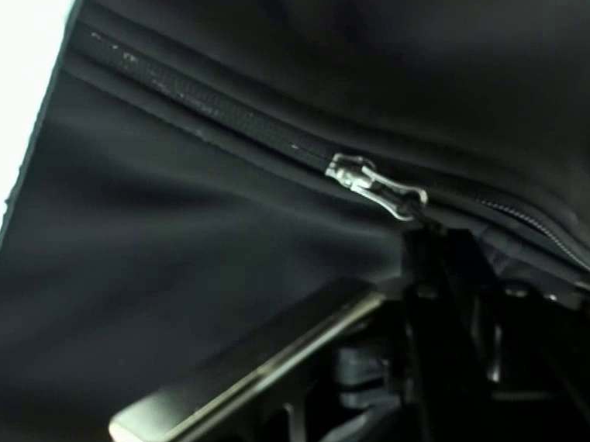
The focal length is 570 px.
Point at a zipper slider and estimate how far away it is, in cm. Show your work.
Pixel: (353, 170)
Endpoints: (331, 162), (409, 203)
Size in the image = sqrt((409 - 331)^2 + (203 - 162)^2) = 88 px
Real size ≈ 2.9 cm
Distance from the camera = focal length * real size / size in the image = 570 * 2.9 / 88 = 18.8 cm
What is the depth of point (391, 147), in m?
0.179
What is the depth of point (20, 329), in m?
0.204
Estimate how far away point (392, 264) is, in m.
0.198
